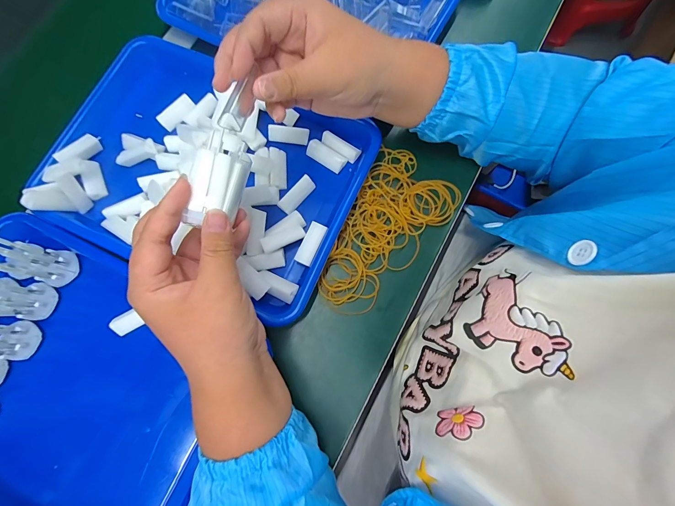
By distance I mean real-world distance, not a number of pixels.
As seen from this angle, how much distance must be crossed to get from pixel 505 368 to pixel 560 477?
0.261 feet

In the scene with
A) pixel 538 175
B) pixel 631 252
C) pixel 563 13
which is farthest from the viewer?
pixel 563 13

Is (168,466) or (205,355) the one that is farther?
(168,466)

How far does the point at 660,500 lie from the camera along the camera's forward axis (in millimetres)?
150

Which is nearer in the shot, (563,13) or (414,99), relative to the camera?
(414,99)

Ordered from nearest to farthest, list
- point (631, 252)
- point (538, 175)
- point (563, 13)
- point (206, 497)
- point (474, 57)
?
point (631, 252) < point (206, 497) < point (474, 57) < point (538, 175) < point (563, 13)

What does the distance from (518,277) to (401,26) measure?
34.1 cm

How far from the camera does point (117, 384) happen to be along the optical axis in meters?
0.428

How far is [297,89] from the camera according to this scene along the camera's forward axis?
0.827 feet

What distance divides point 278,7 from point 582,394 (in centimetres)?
33.0

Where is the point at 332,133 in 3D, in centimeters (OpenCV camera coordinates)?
(-0.6, -13.8, 37.4)

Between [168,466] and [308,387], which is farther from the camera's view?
[168,466]

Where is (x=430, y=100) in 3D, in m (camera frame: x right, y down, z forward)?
(0.084, -0.138, 0.296)

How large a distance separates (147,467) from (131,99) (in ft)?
1.438

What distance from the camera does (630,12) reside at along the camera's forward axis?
1181 mm

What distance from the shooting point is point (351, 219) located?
0.356 m

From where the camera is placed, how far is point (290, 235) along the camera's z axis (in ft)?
1.117

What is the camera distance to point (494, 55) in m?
0.293

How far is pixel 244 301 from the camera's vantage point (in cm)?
23.3

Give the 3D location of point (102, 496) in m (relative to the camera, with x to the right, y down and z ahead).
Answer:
(-0.242, 0.251, 0.336)

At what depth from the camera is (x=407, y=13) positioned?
15.81 inches

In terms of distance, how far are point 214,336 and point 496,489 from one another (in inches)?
7.77

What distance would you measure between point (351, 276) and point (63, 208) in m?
0.316
